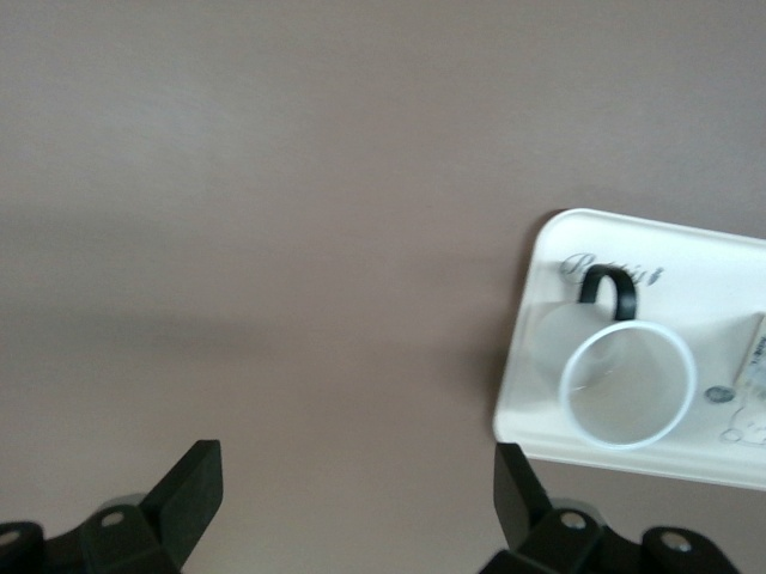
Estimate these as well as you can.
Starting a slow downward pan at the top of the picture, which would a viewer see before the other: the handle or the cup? the handle
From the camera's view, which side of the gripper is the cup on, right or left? right
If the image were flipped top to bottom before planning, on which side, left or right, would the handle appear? right
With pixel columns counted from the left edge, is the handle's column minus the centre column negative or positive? positive
